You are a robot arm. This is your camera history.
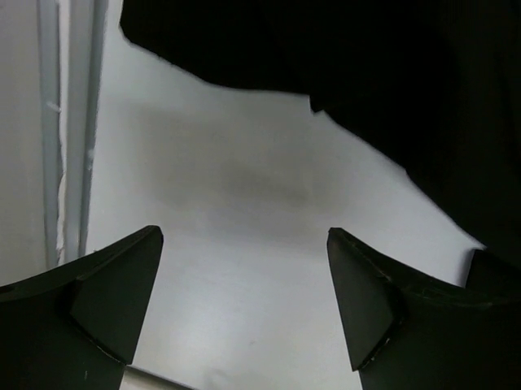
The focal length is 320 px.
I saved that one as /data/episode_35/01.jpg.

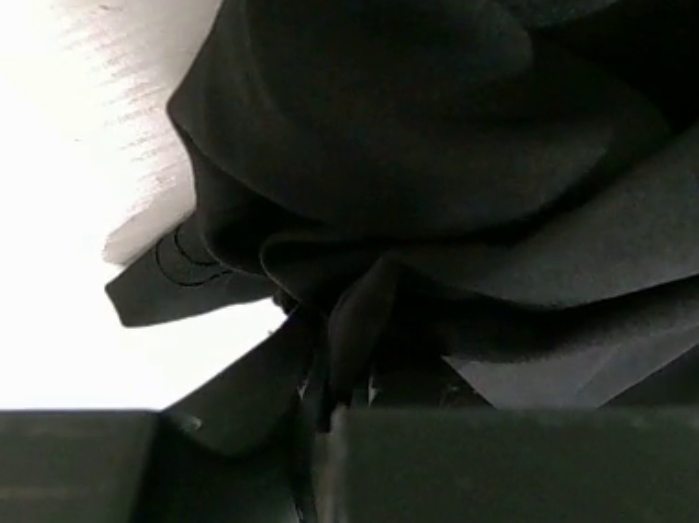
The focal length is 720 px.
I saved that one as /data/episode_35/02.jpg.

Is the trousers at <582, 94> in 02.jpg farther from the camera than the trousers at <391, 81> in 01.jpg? no
